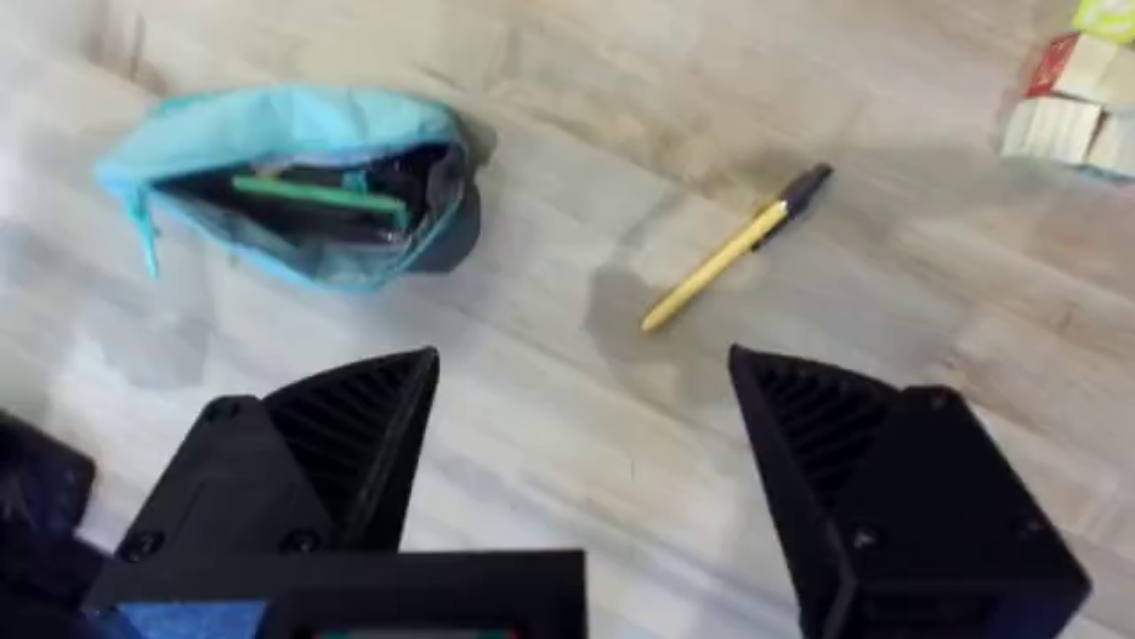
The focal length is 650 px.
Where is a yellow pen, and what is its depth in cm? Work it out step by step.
Position in the image: (731, 249)
Endpoints: (647, 330), (829, 167)
Span in the image = √((829 − 647)² + (330 − 167)²) = 244 px
Physical span ≈ 14.5 cm
Depth = focal length × physical span / span in the image = 650 × 14.5 / 244 = 38.6 cm
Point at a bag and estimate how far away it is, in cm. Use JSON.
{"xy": [291, 178], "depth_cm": 41.7}
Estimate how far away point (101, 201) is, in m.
0.478
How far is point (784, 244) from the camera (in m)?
0.397
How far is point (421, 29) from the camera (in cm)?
41.5
